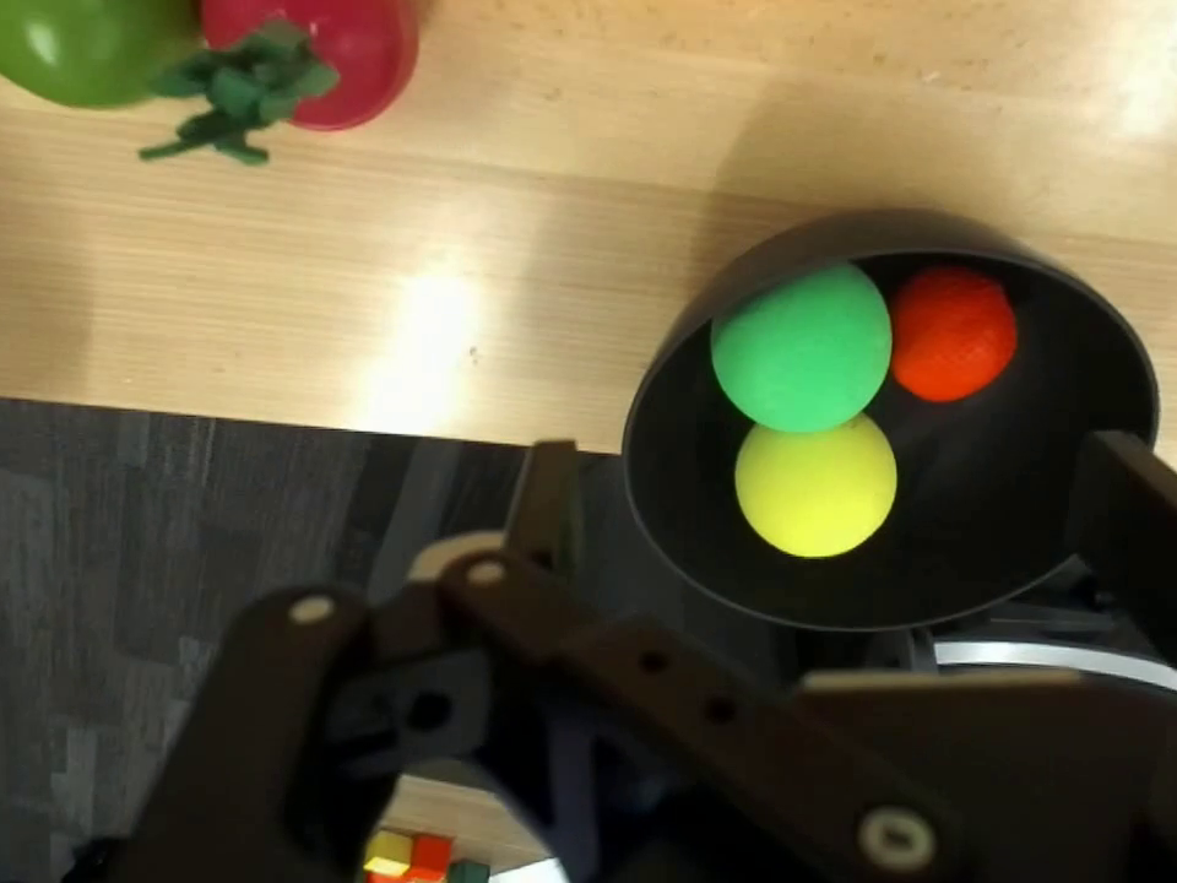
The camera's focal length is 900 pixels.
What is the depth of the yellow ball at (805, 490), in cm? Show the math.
Real size ~ 5.7 cm
Opposite edges: (737, 497), (896, 481)
Apparent size = sqrt((896 - 737)**2 + (497 - 481)**2) = 160 px
Depth = focal length * real size / apparent size = 900 * 5.7 / 160 = 32.1 cm
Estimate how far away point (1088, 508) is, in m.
0.156
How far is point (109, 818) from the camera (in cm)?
244.2
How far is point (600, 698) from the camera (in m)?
0.086
